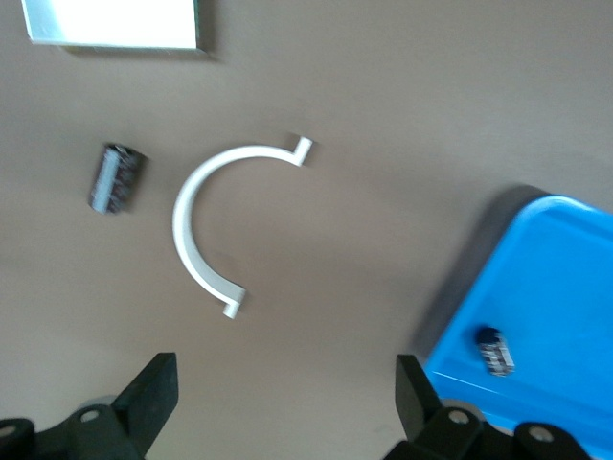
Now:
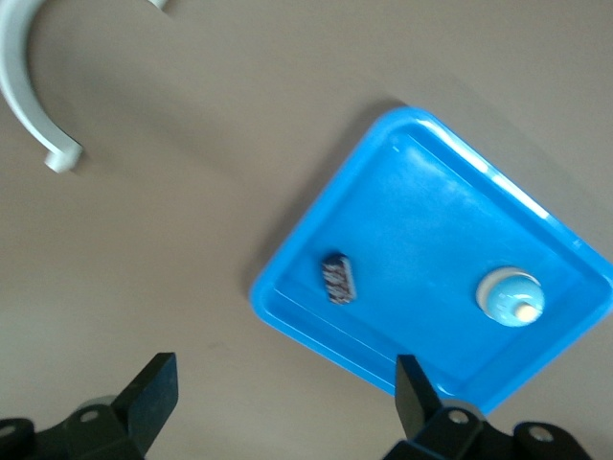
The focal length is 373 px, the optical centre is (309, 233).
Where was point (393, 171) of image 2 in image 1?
[533, 246]
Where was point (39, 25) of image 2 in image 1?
[201, 202]
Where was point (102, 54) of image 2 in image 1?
[255, 210]
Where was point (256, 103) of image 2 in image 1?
[395, 218]
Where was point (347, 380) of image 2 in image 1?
hidden
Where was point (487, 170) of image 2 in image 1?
out of view
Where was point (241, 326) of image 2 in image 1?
hidden
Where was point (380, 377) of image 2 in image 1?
hidden
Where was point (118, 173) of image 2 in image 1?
[278, 304]
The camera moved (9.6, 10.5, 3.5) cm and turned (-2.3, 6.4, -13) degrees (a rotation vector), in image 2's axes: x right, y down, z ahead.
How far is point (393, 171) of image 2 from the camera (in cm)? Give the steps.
Same point in image 1: (533, 246)
Lens distortion: small
Without the rotation = (533, 246) rotated by (2.3, -6.4, 13) degrees = (473, 273)
Disparity in y = 273 − 171 = 102 px
Pixels from centre = 273 − 233 = 40 px
Depth = (focal length × move down − pixels from centre × move ahead) / disparity = (373 × 10.5 − 40 × 3.5) / 102 = (3916.5 − 140) / 102 = 3776.5 / 102 = 37.0 cm
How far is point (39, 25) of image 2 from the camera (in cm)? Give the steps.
Same point in image 1: (201, 202)
Lens distortion: small
Without the rotation = (201, 202) rotated by (2.3, -6.4, 13) degrees = (166, 156)
Disparity in y = 156 − 25 = 131 px
Pixels from centre = 156 − 233 = -77 px
Depth = (focal length × move down − pixels from centre × move ahead) / disparity = (373 × 10.5 − (-77) × 3.5) / 131 = (3916.5 − (-269.5)) / 131 = 4186 / 131 = 32.0 cm
